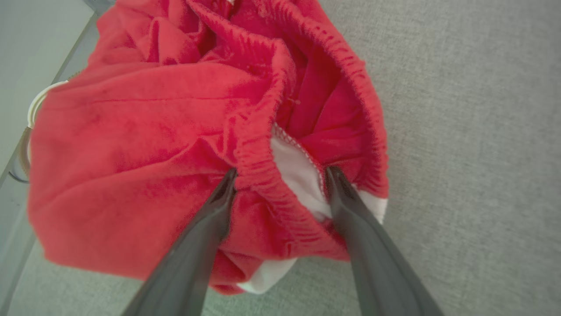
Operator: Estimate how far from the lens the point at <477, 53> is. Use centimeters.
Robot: Approximately 10.4cm.
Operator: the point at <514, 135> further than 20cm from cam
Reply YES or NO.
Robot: NO.
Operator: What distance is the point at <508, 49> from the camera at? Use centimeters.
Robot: The camera is 10.1cm from the point at <508, 49>.
